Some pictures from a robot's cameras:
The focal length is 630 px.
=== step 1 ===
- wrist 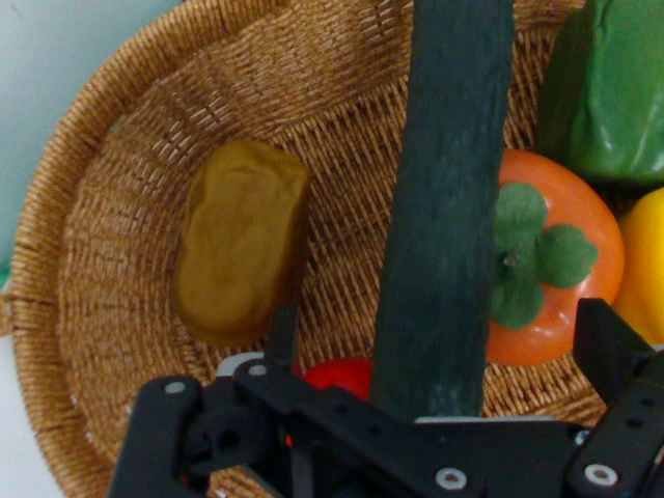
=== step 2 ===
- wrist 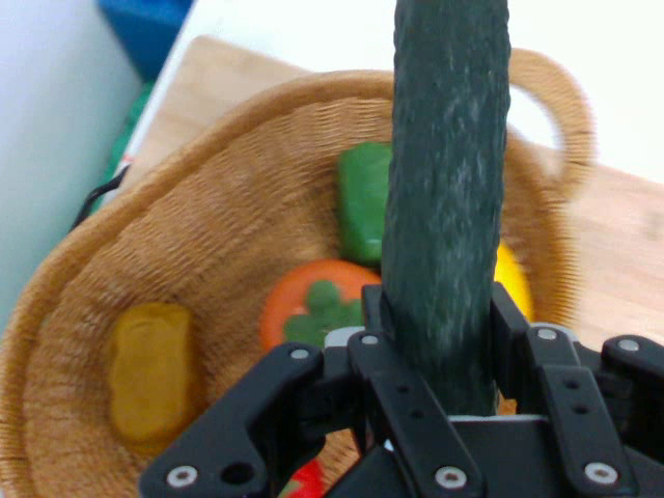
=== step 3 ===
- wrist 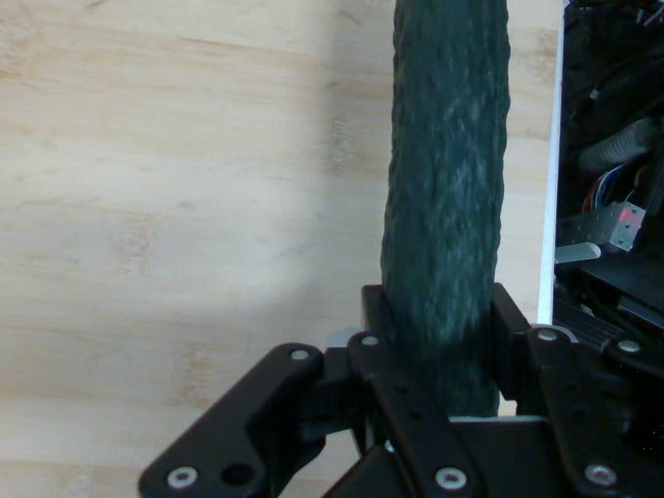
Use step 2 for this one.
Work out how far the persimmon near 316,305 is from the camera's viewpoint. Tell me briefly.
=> I'd say 36.7 centimetres.
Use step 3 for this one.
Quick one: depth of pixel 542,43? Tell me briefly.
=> Depth: 27.0 centimetres.
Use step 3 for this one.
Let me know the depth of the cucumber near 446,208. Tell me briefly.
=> Estimated at 16.9 centimetres.
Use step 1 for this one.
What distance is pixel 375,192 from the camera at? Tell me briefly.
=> Roughly 31.4 centimetres from the viewpoint.
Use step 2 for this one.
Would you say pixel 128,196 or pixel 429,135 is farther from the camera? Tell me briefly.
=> pixel 128,196
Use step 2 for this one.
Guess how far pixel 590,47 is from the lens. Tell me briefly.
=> It's about 49.0 centimetres away.
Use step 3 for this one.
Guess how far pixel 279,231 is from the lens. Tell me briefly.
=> 25.1 centimetres.
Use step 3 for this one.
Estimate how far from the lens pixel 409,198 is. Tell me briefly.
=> Approximately 17.3 centimetres.
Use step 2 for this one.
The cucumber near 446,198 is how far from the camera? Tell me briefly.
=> Roughly 16.4 centimetres.
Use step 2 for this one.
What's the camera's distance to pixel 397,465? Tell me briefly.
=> That's 10.4 centimetres.
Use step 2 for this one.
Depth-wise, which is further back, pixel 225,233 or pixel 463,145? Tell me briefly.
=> It would be pixel 225,233.
